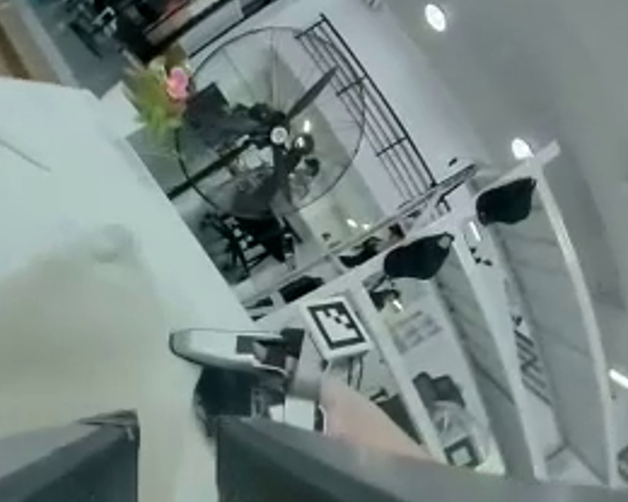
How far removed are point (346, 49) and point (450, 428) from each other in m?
7.082

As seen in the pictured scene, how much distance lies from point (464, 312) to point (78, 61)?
9.648ft

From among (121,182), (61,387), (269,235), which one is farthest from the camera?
(269,235)

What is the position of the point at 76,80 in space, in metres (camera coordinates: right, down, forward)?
(-1.453, -1.142, 1.868)

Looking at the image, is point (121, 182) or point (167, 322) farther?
point (121, 182)

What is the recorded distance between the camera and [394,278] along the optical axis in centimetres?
142.1

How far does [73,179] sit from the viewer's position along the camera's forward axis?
1.067 ft

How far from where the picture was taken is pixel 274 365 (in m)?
0.327

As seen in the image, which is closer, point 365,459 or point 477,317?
point 365,459

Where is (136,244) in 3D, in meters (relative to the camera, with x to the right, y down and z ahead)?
(-0.210, -0.007, 0.403)

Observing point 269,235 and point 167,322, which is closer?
point 167,322

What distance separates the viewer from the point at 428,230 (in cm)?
143.0

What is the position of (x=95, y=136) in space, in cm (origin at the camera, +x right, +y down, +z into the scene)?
(-30.3, -17.1, 44.4)

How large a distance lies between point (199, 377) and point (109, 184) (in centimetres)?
27.5

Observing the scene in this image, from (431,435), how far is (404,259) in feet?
2.656

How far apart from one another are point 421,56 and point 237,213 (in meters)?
7.159

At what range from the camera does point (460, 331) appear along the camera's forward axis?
2102mm

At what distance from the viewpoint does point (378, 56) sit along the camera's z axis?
7117mm

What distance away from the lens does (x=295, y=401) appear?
314mm

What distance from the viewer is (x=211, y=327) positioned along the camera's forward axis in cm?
51.5

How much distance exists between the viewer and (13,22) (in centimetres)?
144.9

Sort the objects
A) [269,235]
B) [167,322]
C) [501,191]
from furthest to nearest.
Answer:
[269,235]
[501,191]
[167,322]

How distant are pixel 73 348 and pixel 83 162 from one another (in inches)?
10.39
